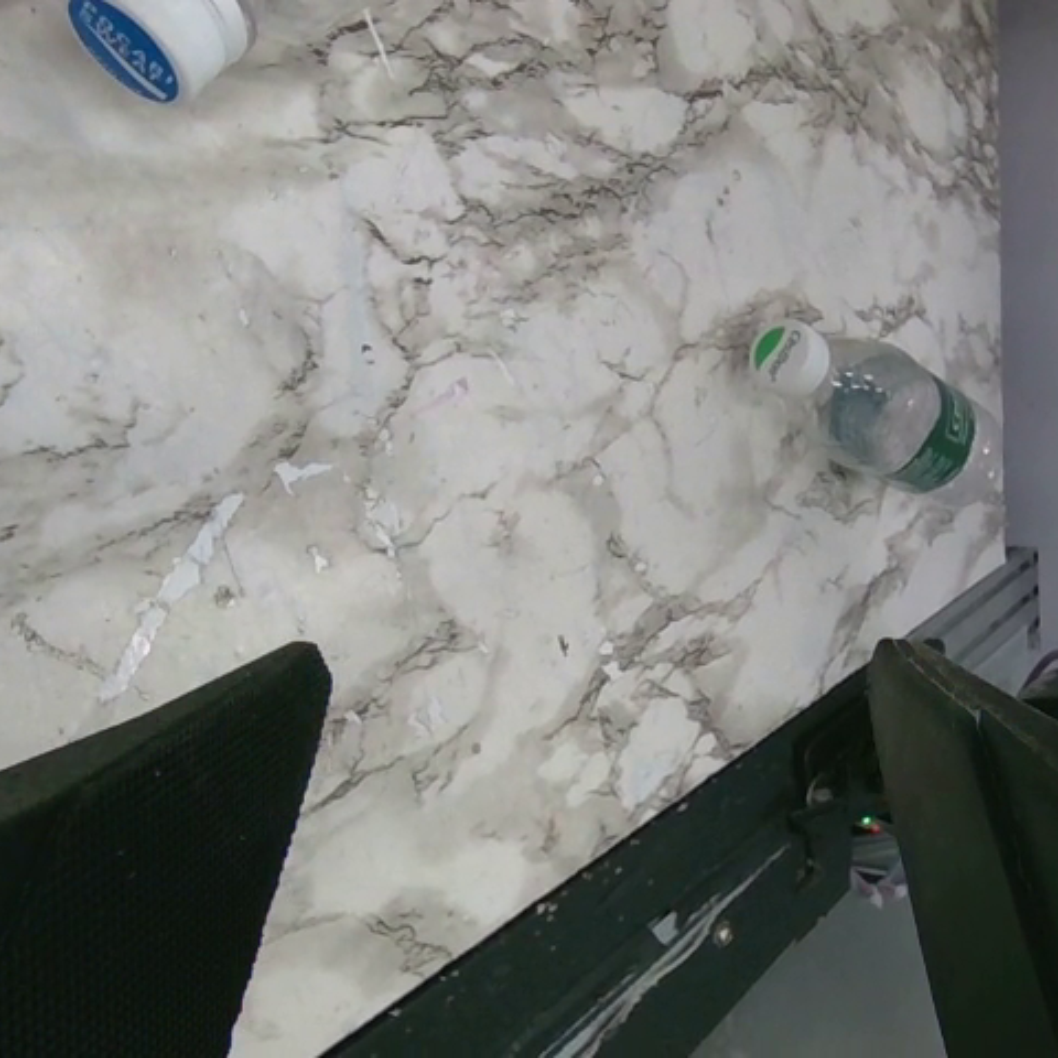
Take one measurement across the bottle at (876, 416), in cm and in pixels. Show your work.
True size ≈ 6.1 cm
Edge pixels: (855, 467), (903, 353)
Apparent size = √((903 − 855)² + (467 − 353)²) = 124 px
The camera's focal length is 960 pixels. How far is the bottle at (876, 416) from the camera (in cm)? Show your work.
Depth = focal length × true size ÷ apparent size = 960 × 6.1 ÷ 124 = 47.2 cm
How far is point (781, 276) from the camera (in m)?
0.47
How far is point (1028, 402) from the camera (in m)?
0.78
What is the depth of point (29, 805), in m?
0.08
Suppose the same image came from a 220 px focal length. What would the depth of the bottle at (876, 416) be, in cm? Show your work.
Depth = focal length × true size ÷ apparent size = 220 × 6.1 ÷ 124 = 10.8 cm
